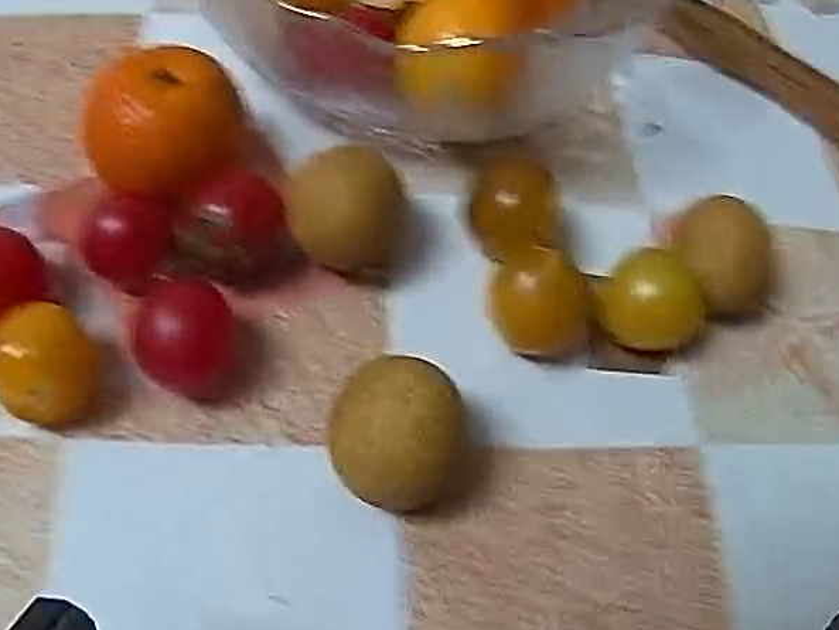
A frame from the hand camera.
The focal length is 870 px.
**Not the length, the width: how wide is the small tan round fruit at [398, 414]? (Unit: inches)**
Roughly 1.0in.

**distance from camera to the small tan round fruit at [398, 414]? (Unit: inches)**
The small tan round fruit at [398, 414] sits about 5.9in away.

